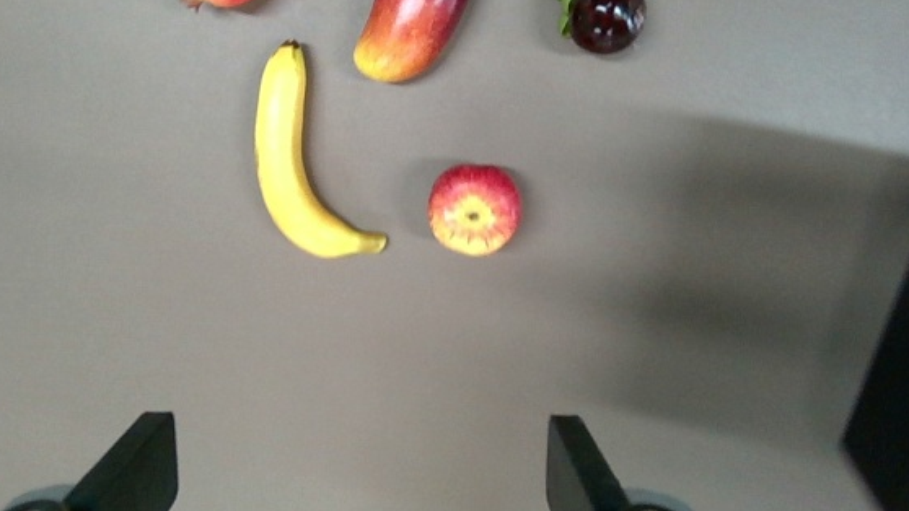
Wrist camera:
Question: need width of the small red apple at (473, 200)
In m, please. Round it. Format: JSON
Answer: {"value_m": 0.07}

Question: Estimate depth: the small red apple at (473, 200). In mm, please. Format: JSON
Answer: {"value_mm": 484}

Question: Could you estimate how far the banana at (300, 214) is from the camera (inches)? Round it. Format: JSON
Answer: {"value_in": 21}

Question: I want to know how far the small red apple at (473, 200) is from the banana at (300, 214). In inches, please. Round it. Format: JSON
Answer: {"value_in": 6}

